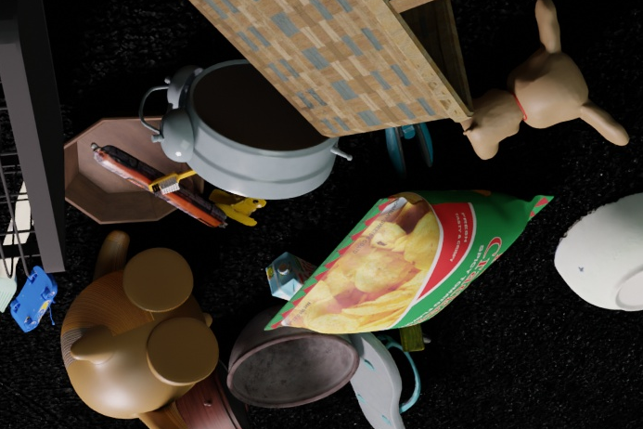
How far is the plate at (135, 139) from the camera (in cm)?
72.2
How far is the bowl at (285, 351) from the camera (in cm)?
93.9
